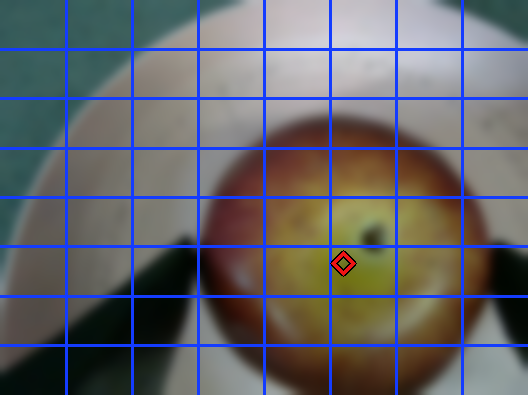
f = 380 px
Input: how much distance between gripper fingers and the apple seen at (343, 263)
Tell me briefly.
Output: approx 2.4cm
